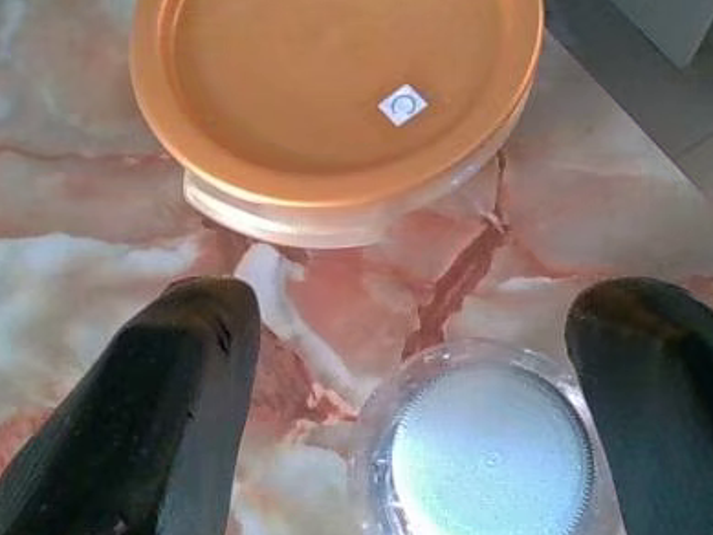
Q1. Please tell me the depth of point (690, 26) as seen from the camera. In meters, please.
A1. roughly 0.99 meters

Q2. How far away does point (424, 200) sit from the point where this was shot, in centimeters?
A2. roughly 21 centimeters

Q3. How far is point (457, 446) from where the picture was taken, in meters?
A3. roughly 0.12 meters

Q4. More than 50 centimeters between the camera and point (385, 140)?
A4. no

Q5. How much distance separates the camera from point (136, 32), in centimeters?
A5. roughly 23 centimeters

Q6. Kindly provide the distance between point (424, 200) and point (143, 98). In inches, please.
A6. roughly 3 inches

